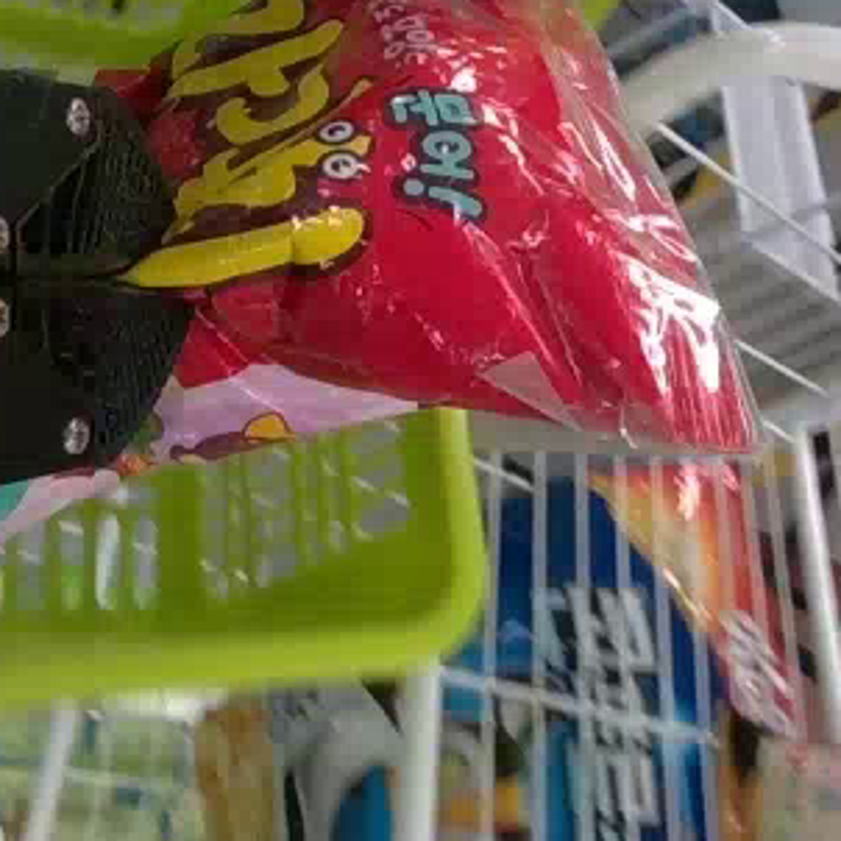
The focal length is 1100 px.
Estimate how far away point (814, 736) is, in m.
0.528
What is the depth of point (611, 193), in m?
0.207
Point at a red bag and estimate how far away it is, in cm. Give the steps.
Position in the image: (424, 213)
Edges: (194, 297), (662, 182)
Span in pixels = sqrt((662 - 194)^2 + (297 - 182)^2) = 482 px
Real span ≈ 9.2 cm
Distance = focal length * real span / span in pixels = 1100 * 9.2 / 482 = 21.0 cm
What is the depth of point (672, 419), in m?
0.187
